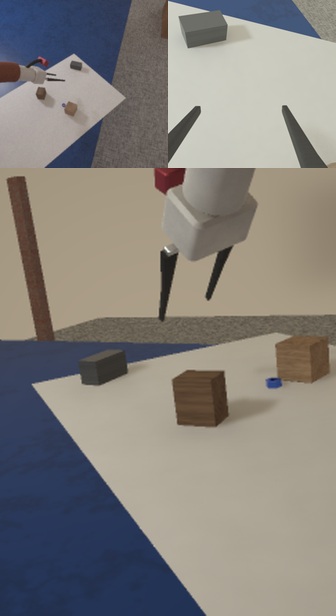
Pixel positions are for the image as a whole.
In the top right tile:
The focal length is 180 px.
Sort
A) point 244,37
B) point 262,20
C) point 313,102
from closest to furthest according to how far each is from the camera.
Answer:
1. point 313,102
2. point 244,37
3. point 262,20

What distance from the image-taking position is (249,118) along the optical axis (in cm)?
23.8

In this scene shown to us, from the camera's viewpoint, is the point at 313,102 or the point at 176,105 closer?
the point at 176,105

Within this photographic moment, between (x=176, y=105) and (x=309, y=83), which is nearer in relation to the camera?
(x=176, y=105)

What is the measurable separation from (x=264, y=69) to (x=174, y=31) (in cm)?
15.3

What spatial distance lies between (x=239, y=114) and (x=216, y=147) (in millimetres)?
51

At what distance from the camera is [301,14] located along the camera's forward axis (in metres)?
0.367

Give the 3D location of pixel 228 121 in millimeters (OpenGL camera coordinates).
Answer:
(-30, -49, -231)

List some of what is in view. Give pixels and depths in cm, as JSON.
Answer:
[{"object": "block", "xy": [203, 28], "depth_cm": 25.3}]

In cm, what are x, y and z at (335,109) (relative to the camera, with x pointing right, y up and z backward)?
(12.9, -4.0, -27.1)

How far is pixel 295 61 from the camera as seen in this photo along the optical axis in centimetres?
30.2

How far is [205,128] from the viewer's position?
8.71 inches

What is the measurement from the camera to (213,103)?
0.238 m

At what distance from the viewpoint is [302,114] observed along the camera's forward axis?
25.6cm

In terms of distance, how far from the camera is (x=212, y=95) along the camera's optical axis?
0.243m

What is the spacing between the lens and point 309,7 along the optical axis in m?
1.704

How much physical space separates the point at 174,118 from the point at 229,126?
0.221 feet

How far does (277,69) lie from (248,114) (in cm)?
9.1
